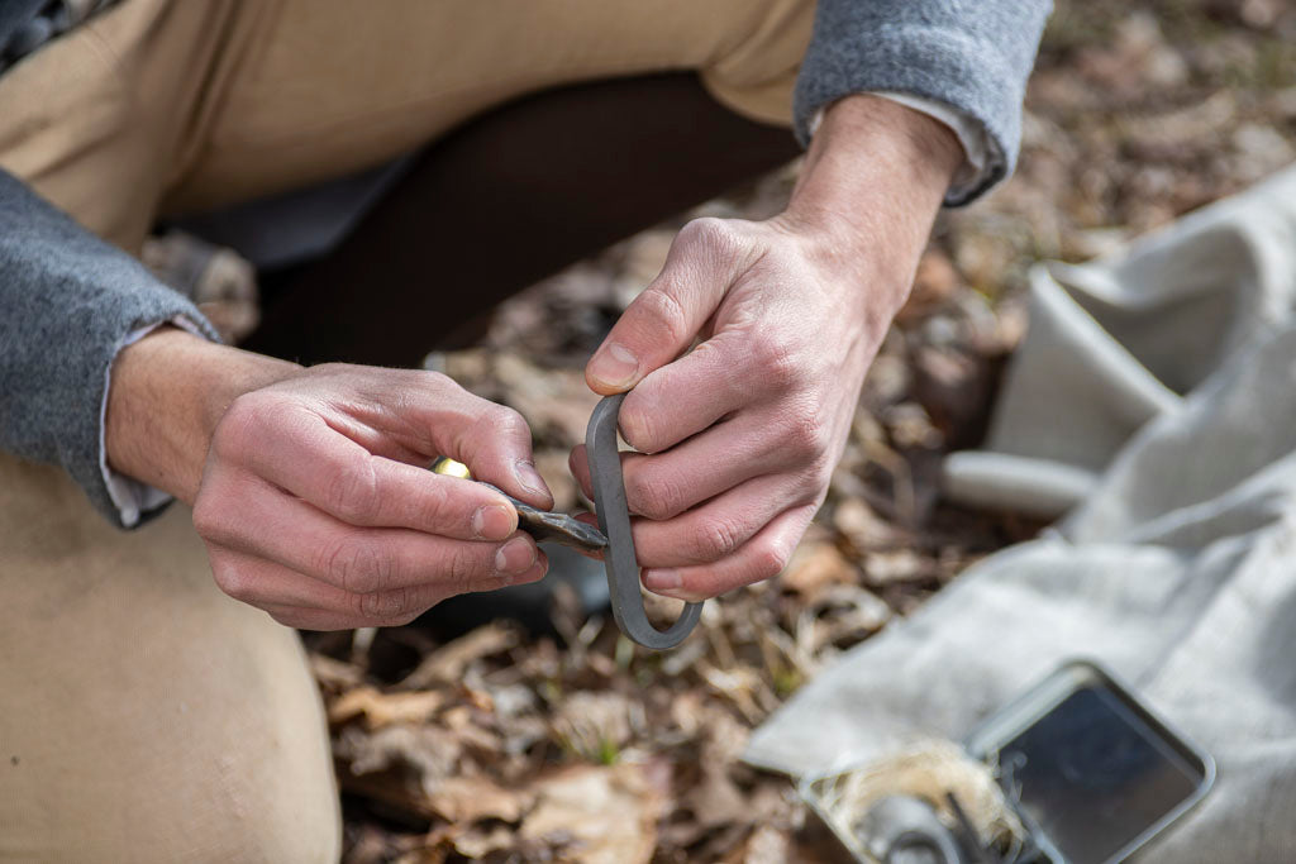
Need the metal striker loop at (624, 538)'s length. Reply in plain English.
It comes to about 0.080 m.
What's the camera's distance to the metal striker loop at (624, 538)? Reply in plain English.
Maybe 0.567 m.
